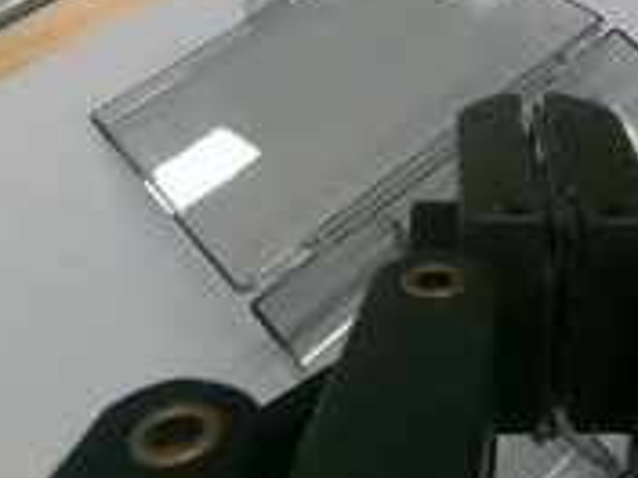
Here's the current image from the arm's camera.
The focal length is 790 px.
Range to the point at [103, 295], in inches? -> Around 12.8 in.
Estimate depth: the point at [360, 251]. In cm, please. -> Around 31.1 cm.
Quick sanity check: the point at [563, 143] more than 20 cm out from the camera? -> No.
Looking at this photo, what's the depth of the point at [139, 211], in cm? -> Around 33.8 cm.
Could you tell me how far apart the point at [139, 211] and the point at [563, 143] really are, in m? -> Around 0.261 m.
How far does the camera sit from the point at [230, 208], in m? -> Around 0.332 m.
